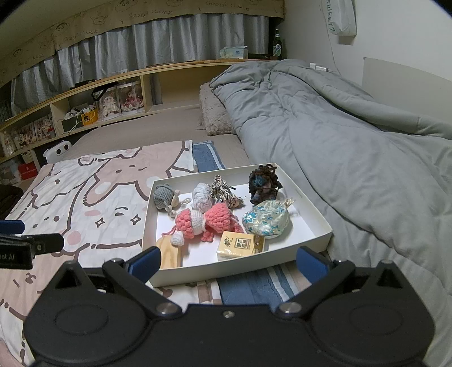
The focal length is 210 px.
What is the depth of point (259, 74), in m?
0.86
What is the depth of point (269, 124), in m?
0.66
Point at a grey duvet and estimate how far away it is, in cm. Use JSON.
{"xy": [372, 165], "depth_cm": 33.7}
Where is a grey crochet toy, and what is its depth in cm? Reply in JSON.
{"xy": [165, 196], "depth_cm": 44.2}
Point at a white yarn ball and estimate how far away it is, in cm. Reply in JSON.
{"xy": [201, 195], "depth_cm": 43.9}
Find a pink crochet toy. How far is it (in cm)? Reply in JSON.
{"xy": [192, 223], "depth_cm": 36.9}
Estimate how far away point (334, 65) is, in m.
0.89
